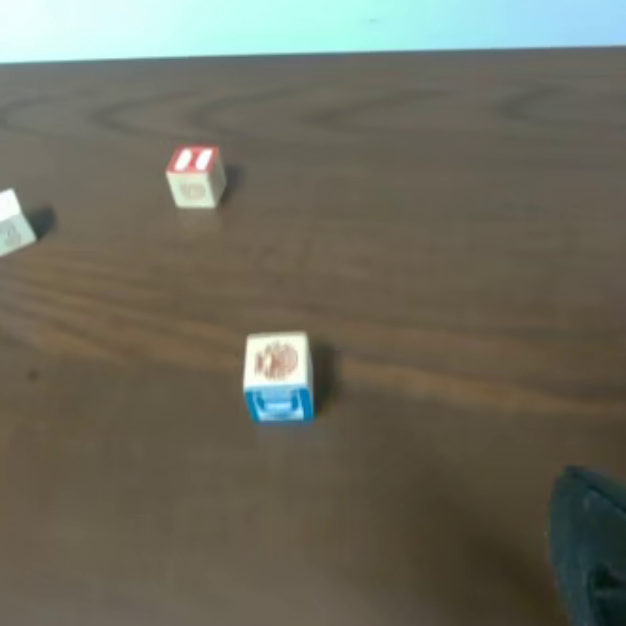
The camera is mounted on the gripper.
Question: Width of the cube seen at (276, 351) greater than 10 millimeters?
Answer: yes

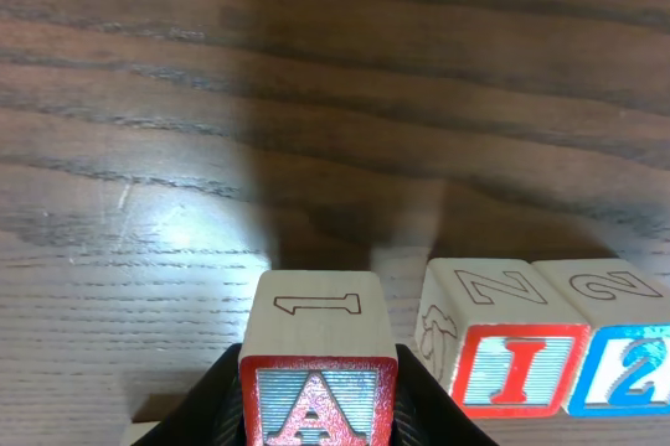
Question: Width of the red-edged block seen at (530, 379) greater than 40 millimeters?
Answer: no

